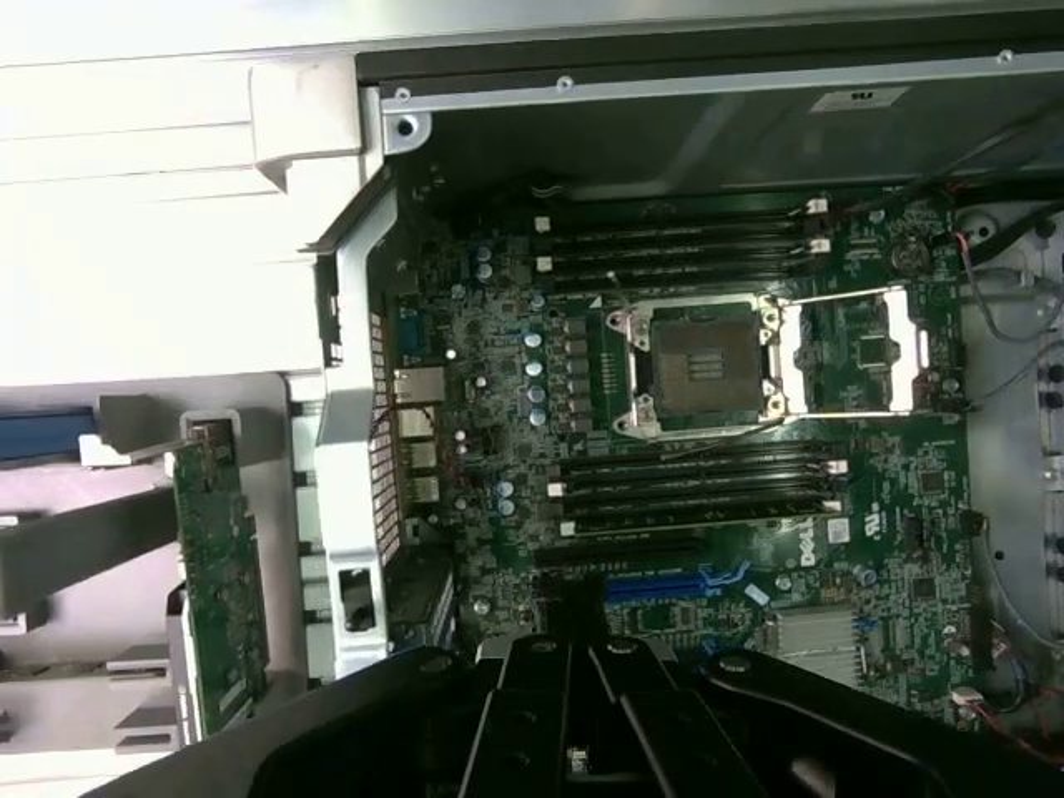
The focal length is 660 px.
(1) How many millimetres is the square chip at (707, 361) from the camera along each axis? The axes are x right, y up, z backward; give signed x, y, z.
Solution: (95, 24, -350)
